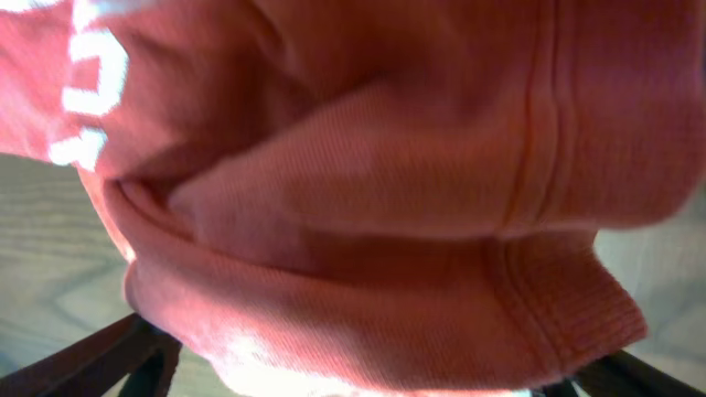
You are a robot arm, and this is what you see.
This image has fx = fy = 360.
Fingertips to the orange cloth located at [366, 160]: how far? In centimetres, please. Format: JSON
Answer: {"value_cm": 5.1}
